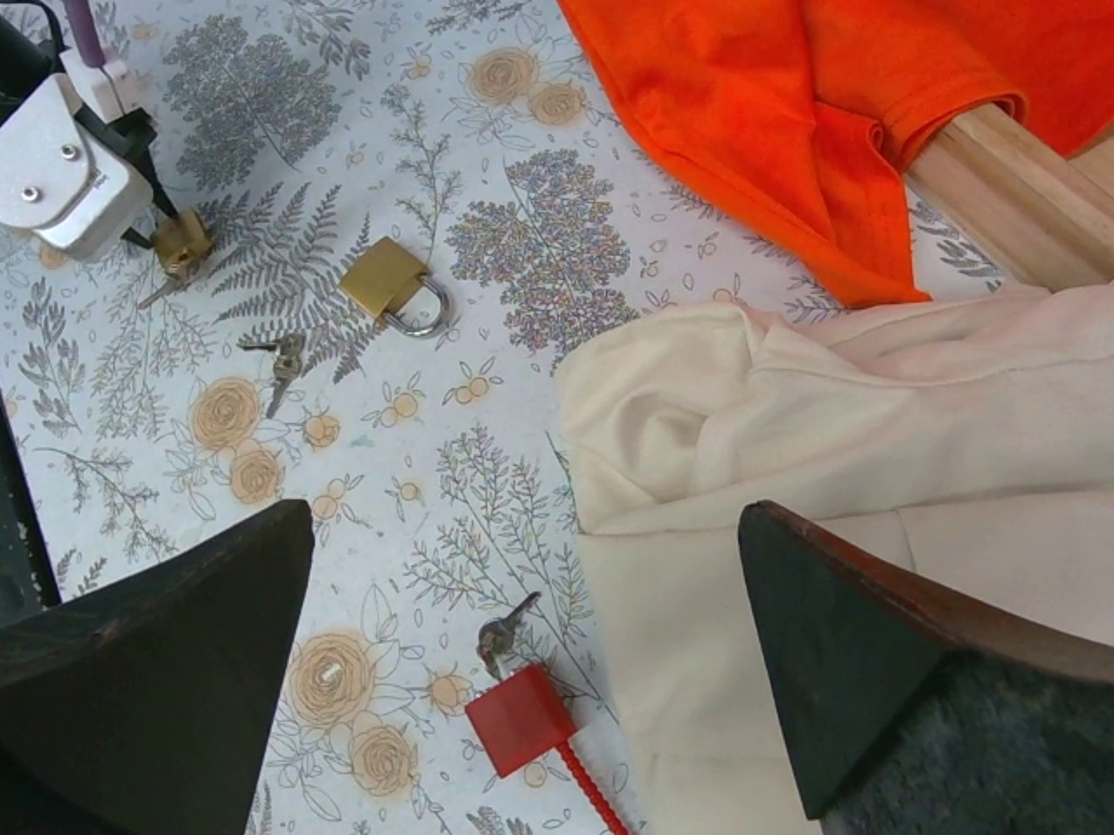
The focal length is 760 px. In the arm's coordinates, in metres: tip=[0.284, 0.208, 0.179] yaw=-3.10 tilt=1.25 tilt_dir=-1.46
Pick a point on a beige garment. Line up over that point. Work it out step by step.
Beige garment: at (1012, 435)
Spot straight below the gripper: (610, 608)
Offset right in the image ≈ 0.128 m
Offset up in the image ≈ 0.041 m
Image right, in the arm's axes = (cos(yaw), sin(yaw)) = (cos(-3.10), sin(-3.10)) = (-0.999, -0.042)
Image up, in the arm's axes = (-sin(yaw), cos(yaw)) = (0.042, -0.999)
Move = offset right × image right + offset up × image up = 0.128 × (-0.999, -0.042) + 0.041 × (0.042, -0.999) = (-0.126, -0.046) m
Target = tip + move = (0.284, 0.208) + (-0.126, -0.046) = (0.158, 0.162) m
Distance to move = √((-0.126)² + (-0.046)²) = 0.134 m
Already lined up (within 0.02 m)? 0.134 ≥ 0.02, so no
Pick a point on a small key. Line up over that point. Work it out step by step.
Small key: at (498, 630)
Spot straight below the gripper: (610, 608)
Offset right in the image ≈ -0.052 m
Offset up in the image ≈ -0.002 m
Image right, in the arm's axes = (cos(yaw), sin(yaw)) = (cos(-3.10), sin(-3.10)) = (-0.999, -0.042)
Image up, in the arm's axes = (-sin(yaw), cos(yaw)) = (0.042, -0.999)
Move = offset right × image right + offset up × image up = -0.052 × (-0.999, -0.042) + (-0.002) × (0.042, -0.999) = (0.052, 0.004) m
Target = tip + move = (0.284, 0.208) + (0.052, 0.004) = (0.336, 0.212) m
Distance to move = √(0.052² + 0.004²) = 0.052 m
Already lined up (within 0.02 m)? 0.052 ≥ 0.02, so no
